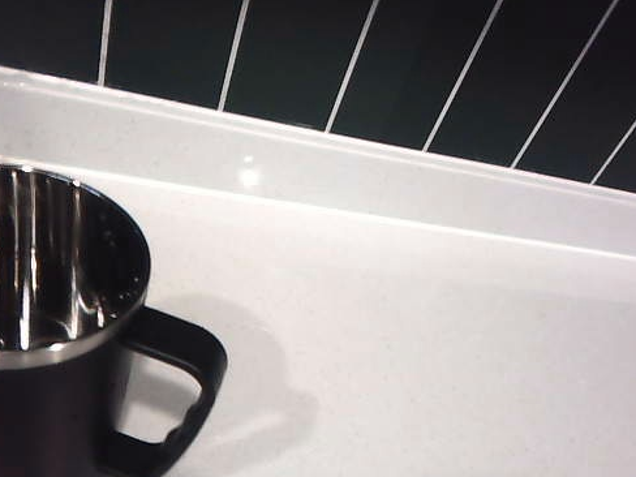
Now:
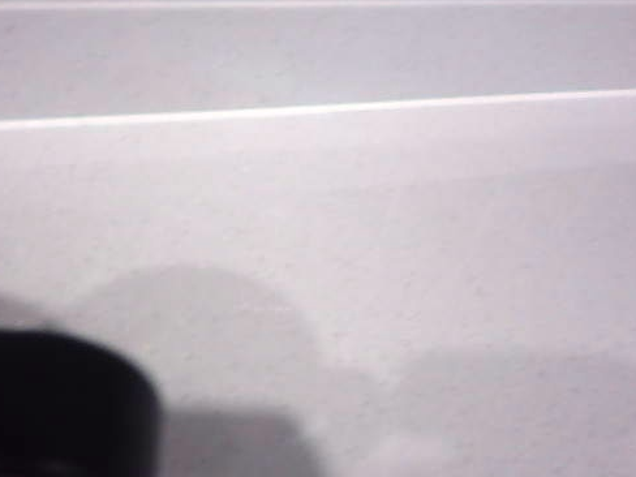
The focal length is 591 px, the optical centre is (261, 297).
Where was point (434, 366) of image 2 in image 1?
[350, 381]
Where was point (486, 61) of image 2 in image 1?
[430, 202]
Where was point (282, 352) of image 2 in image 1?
[263, 354]
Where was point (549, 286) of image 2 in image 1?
[431, 352]
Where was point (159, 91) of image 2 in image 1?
[213, 176]
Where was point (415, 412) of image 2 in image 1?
[333, 403]
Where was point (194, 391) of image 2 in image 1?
hidden
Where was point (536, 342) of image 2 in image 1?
[414, 381]
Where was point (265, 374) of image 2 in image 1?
[251, 364]
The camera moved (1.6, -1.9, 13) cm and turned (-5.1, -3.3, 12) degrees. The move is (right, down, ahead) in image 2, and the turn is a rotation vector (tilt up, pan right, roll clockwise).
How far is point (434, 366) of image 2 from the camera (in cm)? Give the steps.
In image 1: (350, 381)
Lens distortion: small
With the camera's turn undone = (350, 381) rotated by (5.1, 3.3, -12) degrees = (394, 305)
Disparity in y = 305 - 366 = -61 px
Pixels from centre = 305 - 297 = 8 px
Depth = (focal length · move down - pixels from centre · move ahead) / disparity = (591 · (-1.9) - 8 · 13) / (-61) = (-1122.9 - 104) / (-61) = -1226.9 / (-61) = 20.1 cm
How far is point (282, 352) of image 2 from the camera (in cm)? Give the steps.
In image 1: (263, 354)
Lens distortion: small
With the camera's turn undone = (263, 354) rotated by (5.1, 3.3, -12) degrees = (303, 296)
Disparity in y = 296 - 352 = -56 px
Pixels from centre = 296 - 297 = -1 px
Depth = (focal length · move down - pixels from centre · move ahead) / disparity = (591 · (-1.9) - (-1) · 13) / (-56) = (-1122.9 - (-13)) / (-56) = -1109.9 / (-56) = 19.8 cm
